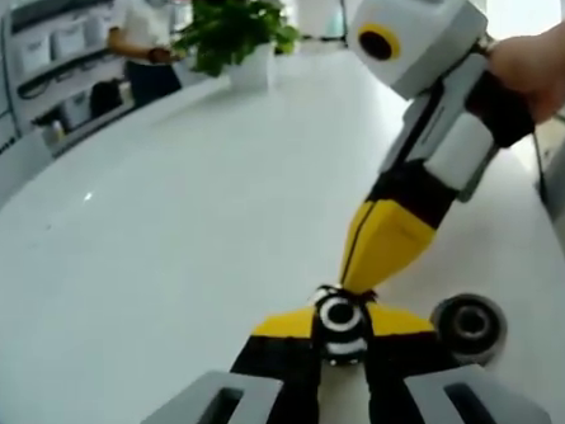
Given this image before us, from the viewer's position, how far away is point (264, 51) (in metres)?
0.66

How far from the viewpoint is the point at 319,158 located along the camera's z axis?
30.3 cm

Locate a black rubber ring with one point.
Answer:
(325, 291)

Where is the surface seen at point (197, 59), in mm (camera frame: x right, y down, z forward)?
(-262, -418, 656)

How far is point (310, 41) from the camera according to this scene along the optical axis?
168.4 cm

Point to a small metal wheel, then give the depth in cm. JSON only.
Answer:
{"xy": [342, 319], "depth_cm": 12.5}

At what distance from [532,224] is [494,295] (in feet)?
0.29

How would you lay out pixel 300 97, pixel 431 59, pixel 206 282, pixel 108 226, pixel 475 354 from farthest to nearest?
1. pixel 300 97
2. pixel 108 226
3. pixel 206 282
4. pixel 431 59
5. pixel 475 354

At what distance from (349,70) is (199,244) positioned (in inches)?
32.43

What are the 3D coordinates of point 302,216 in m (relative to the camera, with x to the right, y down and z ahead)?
(0.017, 0.004, 0.224)

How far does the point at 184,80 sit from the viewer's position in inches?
47.16

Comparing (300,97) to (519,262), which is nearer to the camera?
(519,262)

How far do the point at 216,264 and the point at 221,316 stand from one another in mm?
47

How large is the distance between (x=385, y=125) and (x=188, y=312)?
0.34 meters

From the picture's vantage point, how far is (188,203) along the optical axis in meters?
0.28

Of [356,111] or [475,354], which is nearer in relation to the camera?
[475,354]

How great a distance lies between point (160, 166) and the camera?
380 millimetres

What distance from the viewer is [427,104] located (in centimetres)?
13.5

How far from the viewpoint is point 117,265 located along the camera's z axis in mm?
214
